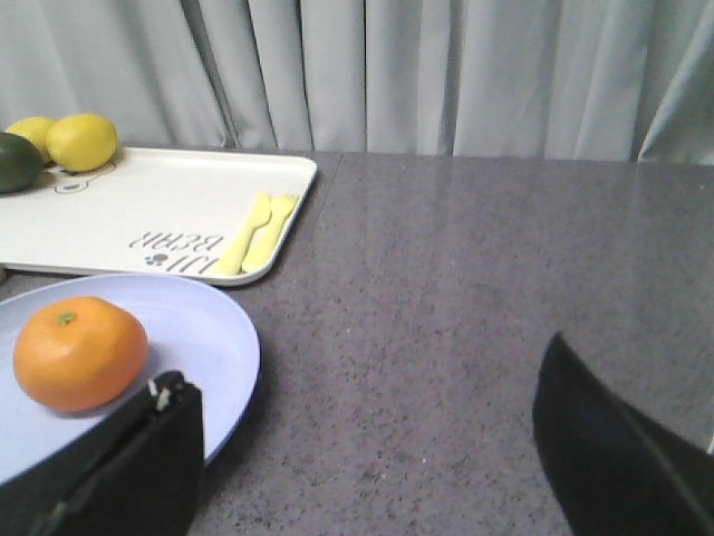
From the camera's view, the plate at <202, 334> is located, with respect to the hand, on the left.
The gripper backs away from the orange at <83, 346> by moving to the right.
